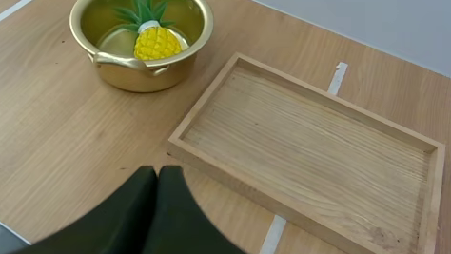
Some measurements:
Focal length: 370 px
sensor-to-shallow wooden tray distance (centimetres): 38
the shallow wooden tray seen at <343, 172> distance from the golden pot seen at <98, 32> (centimetres): 34
real length of the shallow wooden tray (centimetres): 26
depth to the golden pot seen at <98, 32> (centimetres): 48
